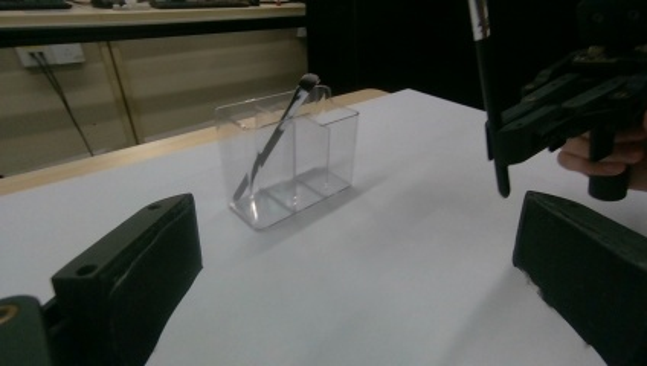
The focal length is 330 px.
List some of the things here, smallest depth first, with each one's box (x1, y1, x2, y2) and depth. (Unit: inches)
- clear plastic organizer: [215, 85, 359, 229]; 11.0 in
- white power outlet: [15, 43, 85, 67]; 43.8 in

